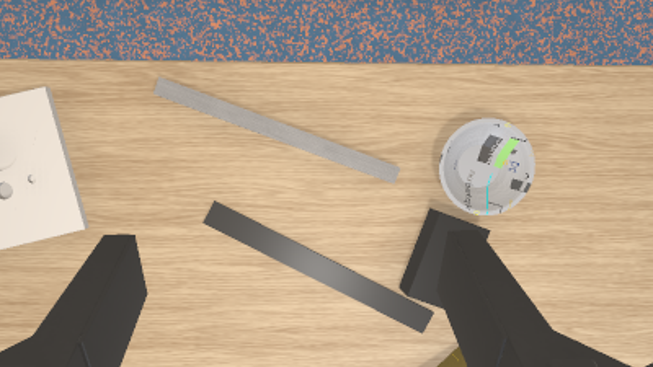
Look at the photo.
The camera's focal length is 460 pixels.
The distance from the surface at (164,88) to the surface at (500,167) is 34 cm.
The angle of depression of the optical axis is 82°.
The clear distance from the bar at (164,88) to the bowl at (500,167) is 4 cm.
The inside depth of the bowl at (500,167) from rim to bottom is 2 cm.
